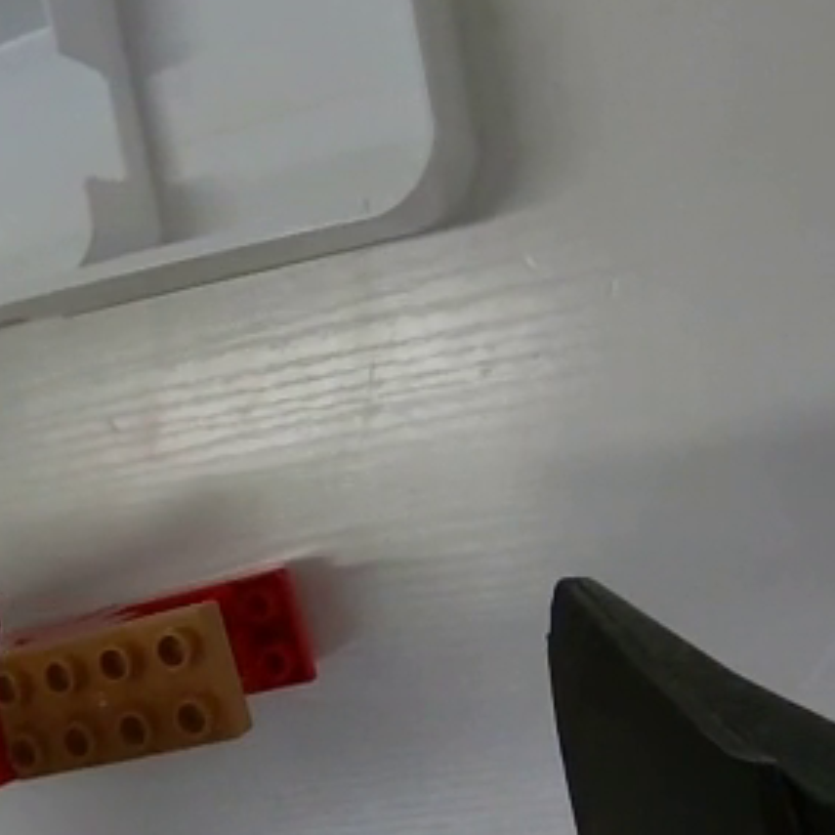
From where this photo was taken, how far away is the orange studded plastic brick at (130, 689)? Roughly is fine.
Approx. 27 centimeters
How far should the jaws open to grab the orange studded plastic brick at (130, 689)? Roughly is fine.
Approx. 3 centimeters
